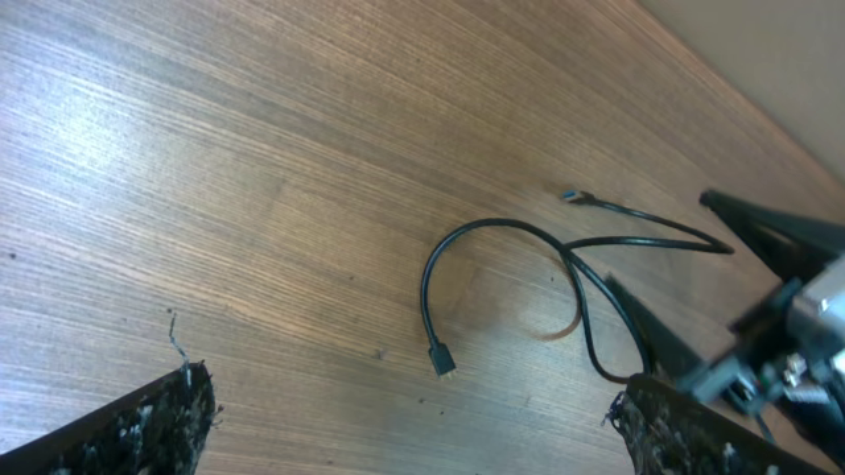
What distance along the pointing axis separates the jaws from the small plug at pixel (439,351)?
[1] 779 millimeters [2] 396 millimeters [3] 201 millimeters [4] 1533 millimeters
[3]
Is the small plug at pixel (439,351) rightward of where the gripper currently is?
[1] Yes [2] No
[1]
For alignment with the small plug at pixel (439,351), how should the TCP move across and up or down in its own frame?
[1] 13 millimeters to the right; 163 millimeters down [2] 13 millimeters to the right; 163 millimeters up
[1]
